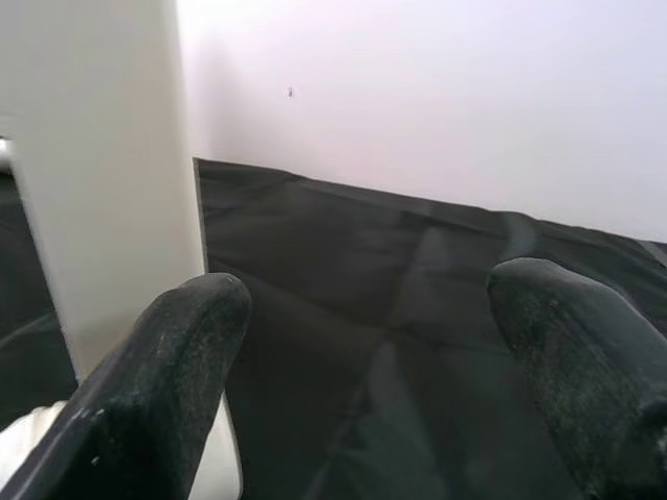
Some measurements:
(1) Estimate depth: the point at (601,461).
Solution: ~6.3 centimetres
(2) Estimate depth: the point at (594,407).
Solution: ~6.4 centimetres
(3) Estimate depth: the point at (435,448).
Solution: ~19.4 centimetres
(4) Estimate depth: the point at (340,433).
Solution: ~19.1 centimetres
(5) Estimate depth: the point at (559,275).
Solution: ~8.1 centimetres
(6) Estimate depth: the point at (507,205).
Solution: ~49.5 centimetres
